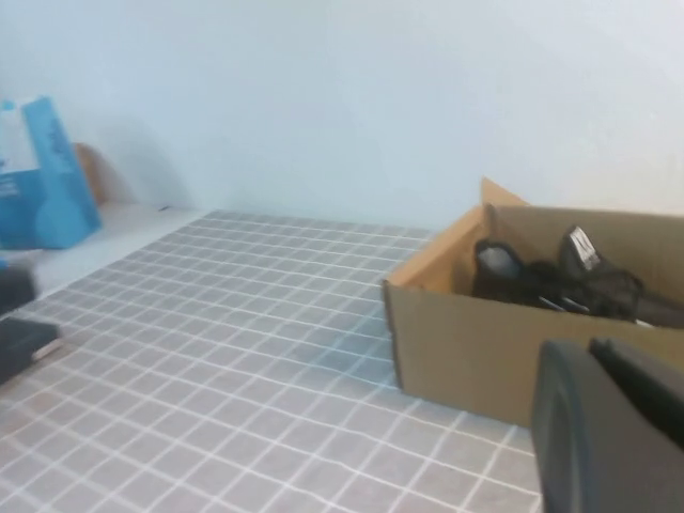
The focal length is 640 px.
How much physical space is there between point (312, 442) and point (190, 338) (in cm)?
29.7

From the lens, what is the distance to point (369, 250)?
99.4cm

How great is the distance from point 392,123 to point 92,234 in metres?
0.688

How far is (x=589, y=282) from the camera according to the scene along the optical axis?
62.2 cm

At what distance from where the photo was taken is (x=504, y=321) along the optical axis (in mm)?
522

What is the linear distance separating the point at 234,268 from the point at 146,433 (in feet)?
1.314

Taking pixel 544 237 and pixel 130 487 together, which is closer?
pixel 130 487

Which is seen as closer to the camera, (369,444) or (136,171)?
(369,444)

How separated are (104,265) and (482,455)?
2.657 feet

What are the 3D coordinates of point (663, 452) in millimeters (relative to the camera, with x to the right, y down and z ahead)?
(36, 20, 70)

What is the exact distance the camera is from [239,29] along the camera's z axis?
1078mm

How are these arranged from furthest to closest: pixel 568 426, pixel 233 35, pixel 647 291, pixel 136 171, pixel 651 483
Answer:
pixel 136 171, pixel 233 35, pixel 647 291, pixel 568 426, pixel 651 483

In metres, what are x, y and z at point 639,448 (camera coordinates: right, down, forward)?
(0.034, 0.020, 0.071)

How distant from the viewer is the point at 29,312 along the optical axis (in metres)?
1.007

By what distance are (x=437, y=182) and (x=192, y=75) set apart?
51.3 cm

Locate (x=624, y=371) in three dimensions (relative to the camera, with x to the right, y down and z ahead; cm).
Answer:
(4.4, 1.6, 9.8)

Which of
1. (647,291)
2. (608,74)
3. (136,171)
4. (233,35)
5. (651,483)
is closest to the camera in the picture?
(651,483)

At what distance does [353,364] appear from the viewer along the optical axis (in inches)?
27.97

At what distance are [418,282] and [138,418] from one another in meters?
0.332

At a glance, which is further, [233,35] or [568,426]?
[233,35]

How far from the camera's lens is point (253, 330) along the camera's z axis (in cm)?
82.2

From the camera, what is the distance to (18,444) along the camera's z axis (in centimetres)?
68.5

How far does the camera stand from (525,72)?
83.7 centimetres
